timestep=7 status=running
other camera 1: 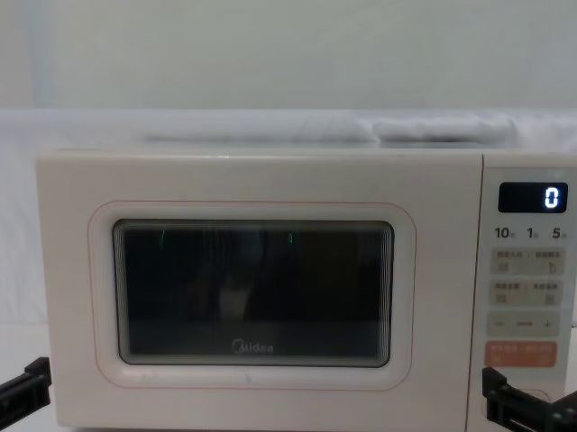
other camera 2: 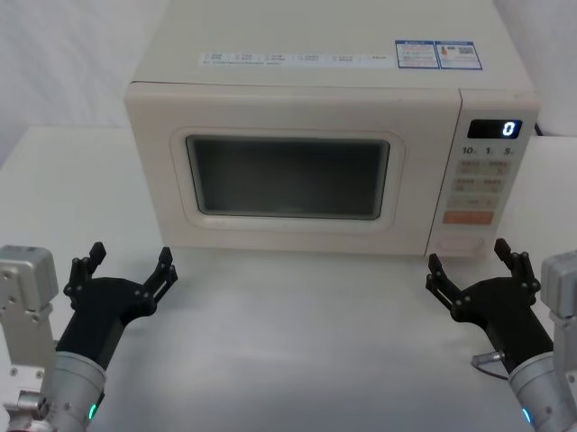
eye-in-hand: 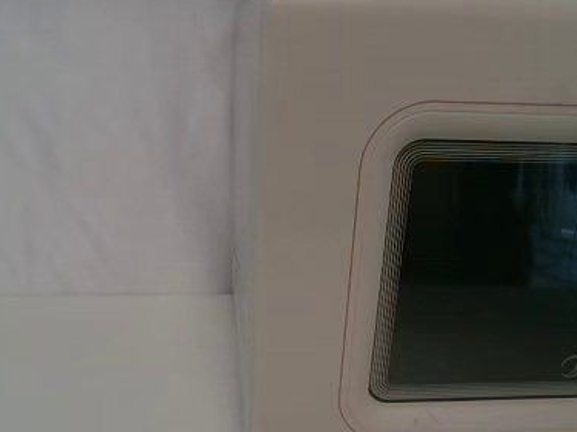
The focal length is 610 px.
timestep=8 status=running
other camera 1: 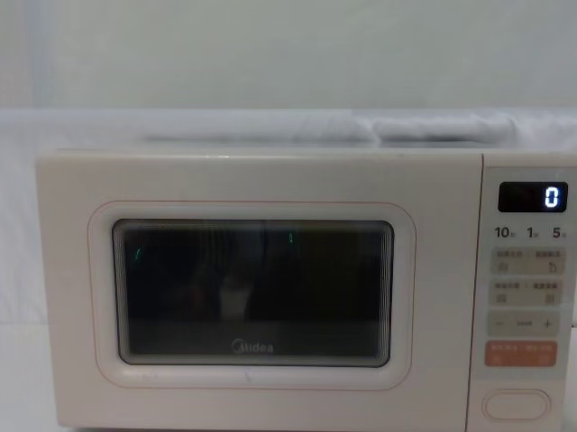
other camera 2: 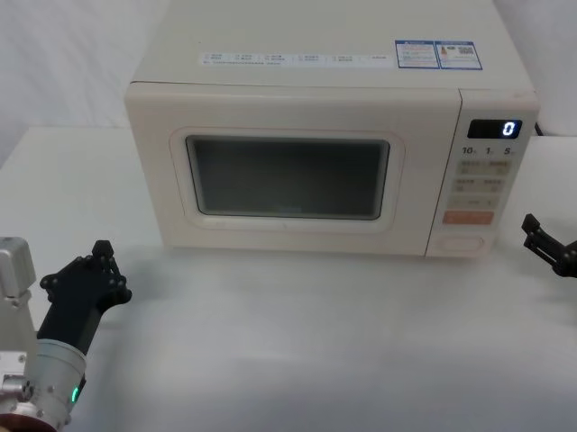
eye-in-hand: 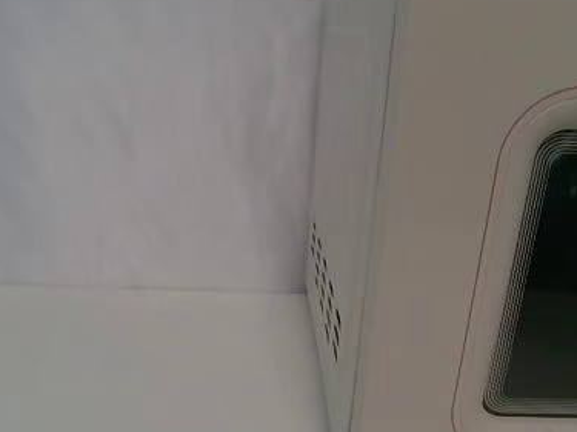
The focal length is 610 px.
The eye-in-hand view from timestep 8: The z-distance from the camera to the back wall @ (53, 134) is 50.2 cm.
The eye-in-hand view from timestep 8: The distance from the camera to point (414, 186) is 22.4 cm.
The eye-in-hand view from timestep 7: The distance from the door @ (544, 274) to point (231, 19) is 33.1 cm.
